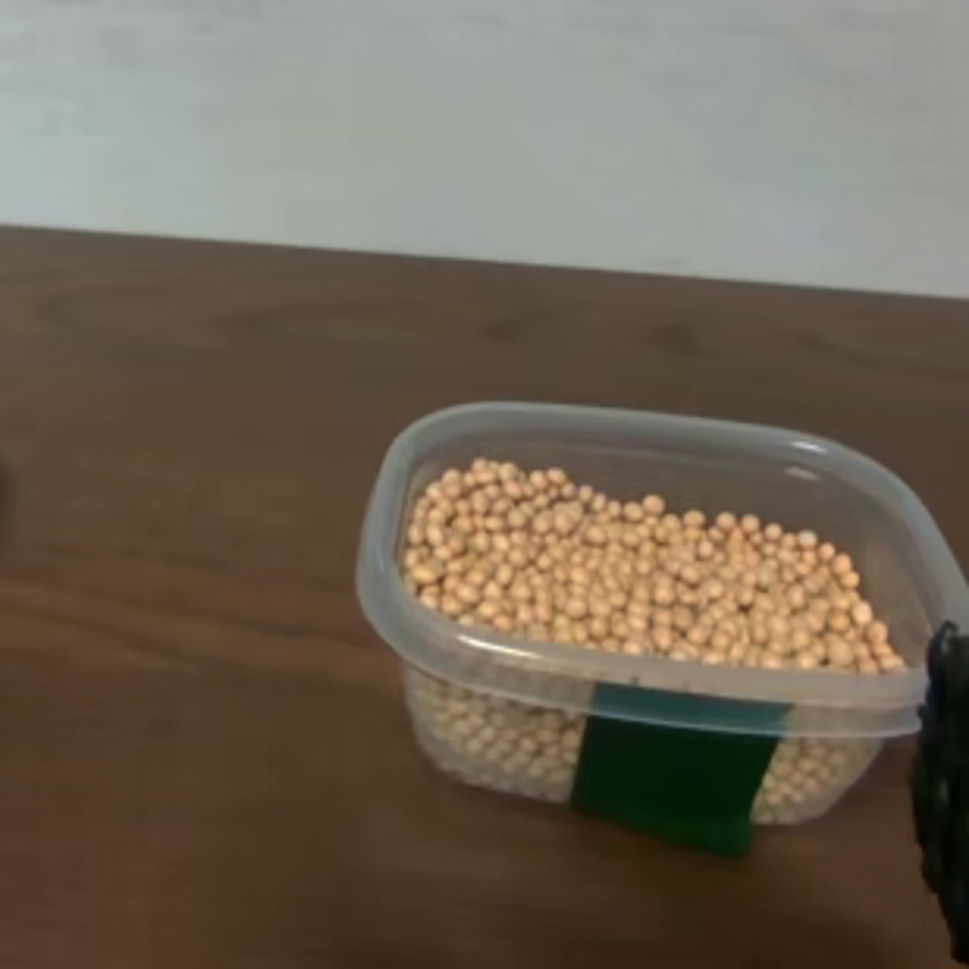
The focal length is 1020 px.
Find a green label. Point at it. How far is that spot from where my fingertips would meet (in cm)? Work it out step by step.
Where the fingertips would meet: at (385, 773), depth: about 9.5 cm
Green label: at (666, 779), depth: about 26.4 cm
Ahead = object depth - fingertip depth = 26.4 - 9.5 = 16.9 cm
Right of the fingertips: about 7.3 cm
Down from the fingertips: about 6.4 cm
Straight-line distance = sqrt(ahead^2 + right^2 + down^2) = sqrt(16.9^2 + 7.3^2 + 6.4^2) = 19.5 cm
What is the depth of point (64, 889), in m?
0.261
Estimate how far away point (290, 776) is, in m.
0.294
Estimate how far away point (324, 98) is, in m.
0.581
